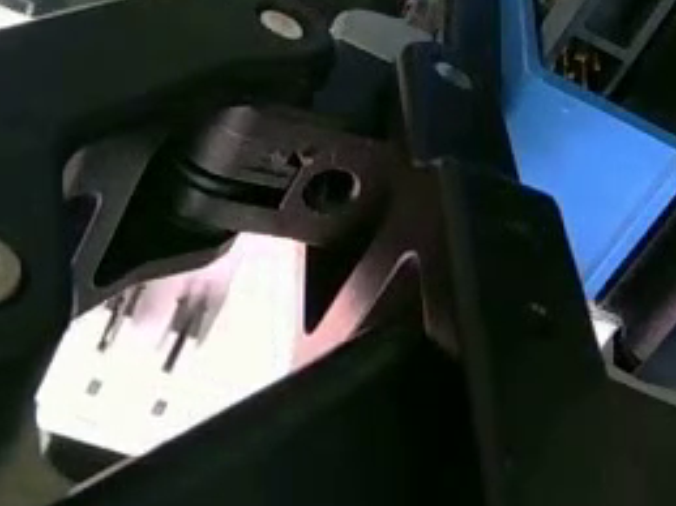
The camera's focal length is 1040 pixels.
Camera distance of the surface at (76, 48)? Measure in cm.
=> About 9.3 cm.
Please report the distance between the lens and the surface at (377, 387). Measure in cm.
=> About 8.0 cm.
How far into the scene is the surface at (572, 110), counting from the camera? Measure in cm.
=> About 12.1 cm.
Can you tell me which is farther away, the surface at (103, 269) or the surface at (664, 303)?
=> The surface at (664, 303).
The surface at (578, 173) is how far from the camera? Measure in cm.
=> About 12.5 cm.
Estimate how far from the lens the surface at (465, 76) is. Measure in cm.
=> About 11.7 cm.
